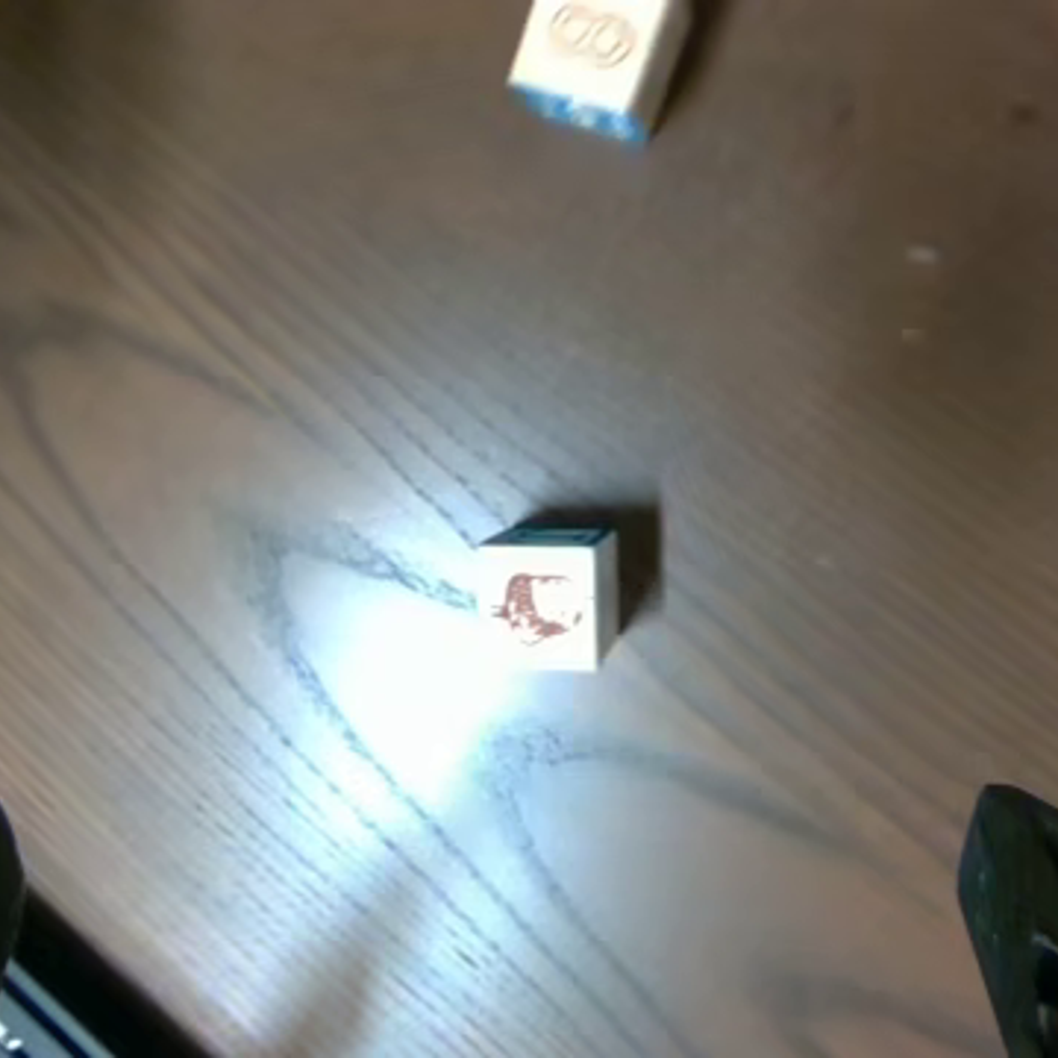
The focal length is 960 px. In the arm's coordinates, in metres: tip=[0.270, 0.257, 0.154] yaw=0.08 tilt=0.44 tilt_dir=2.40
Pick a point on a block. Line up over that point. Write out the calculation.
Block: pixel (601, 48)
Where the gripper would land: (664, 590)
Gap right in the image ≈ -0.012 m
Gap up in the image ≈ 0.125 m
Image right, in the arm's axes = (cos(yaw), sin(yaw)) = (cos(0.08), sin(0.08)) = (0.997, 0.080)
Image up, in the arm's axes = (-sin(yaw), cos(yaw)) = (-0.080, 0.997)
Move = gap right × image right + gap up × image up = -0.012 × (0.997, 0.080) + 0.125 × (-0.080, 0.997) = (-0.022, 0.124) m
Goal = tip + move = (0.270, 0.257) + (-0.022, 0.124) = (0.248, 0.381) m
Length of the move = √((-0.022)² + 0.124²) = 0.126 m
Lined up to begin with (within 0.02 m)? 0.126 ≥ 0.02, so no
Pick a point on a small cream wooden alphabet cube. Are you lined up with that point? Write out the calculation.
Small cream wooden alphabet cube: pixel (548, 568)
Where the gripper would land: (664, 590)
Gap right in the image ≈ -0.023 m
Gap up in the image ≈ 0.009 m
Image right, in the arm's axes = (cos(yaw), sin(yaw)) = (cos(0.08), sin(0.08)) = (0.997, 0.080)
Image up, in the arm's axes = (-sin(yaw), cos(yaw)) = (-0.080, 0.997)
Move = gap right × image right + gap up × image up = -0.023 × (0.997, 0.080) + 0.009 × (-0.080, 0.997) = (-0.024, 0.007) m
Goal = tip + move = (0.270, 0.257) + (-0.024, 0.007) = (0.246, 0.264) m
Length of the move = √((-0.024)² + 0.007²) = 0.025 m
Lined up (within 0.02 m)? 0.025 ≥ 0.02, so no
